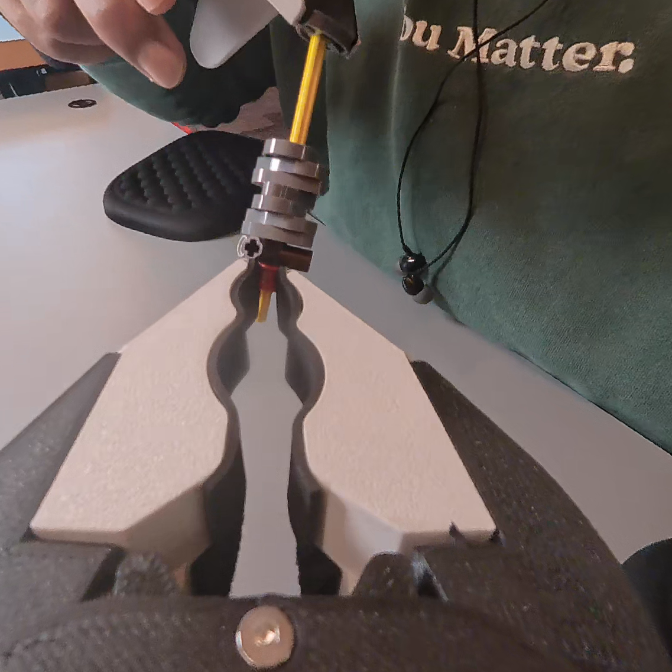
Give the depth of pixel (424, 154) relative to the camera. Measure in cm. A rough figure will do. 27 cm.
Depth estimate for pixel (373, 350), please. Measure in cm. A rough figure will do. 10 cm.
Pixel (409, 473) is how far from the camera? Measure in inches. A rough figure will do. 3 in.
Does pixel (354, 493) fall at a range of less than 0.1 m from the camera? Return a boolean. True
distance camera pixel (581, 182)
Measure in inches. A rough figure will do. 9 in.
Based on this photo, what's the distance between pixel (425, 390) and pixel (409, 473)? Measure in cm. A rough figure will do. 2 cm.
